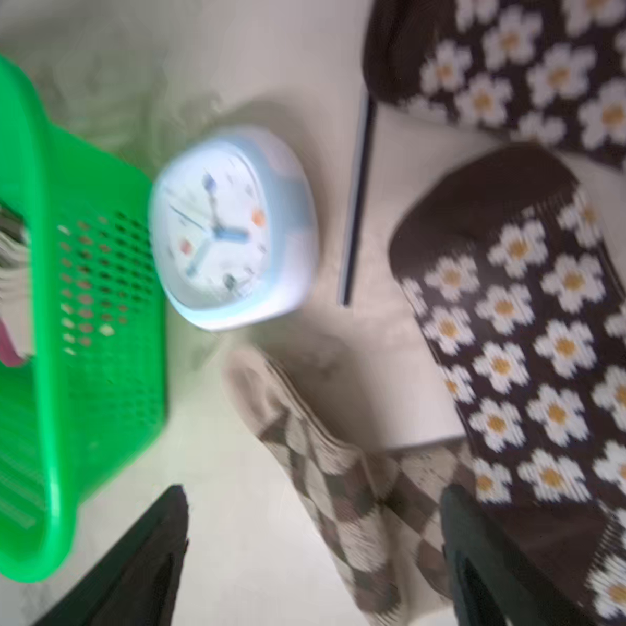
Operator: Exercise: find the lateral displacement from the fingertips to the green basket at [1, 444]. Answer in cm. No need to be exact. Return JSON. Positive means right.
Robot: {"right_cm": -27}
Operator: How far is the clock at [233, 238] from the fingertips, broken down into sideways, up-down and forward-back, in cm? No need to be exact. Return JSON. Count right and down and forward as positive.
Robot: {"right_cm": -4, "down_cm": -4, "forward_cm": 12}
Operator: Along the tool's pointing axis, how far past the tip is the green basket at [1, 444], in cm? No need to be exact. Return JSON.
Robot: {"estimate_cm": 15}
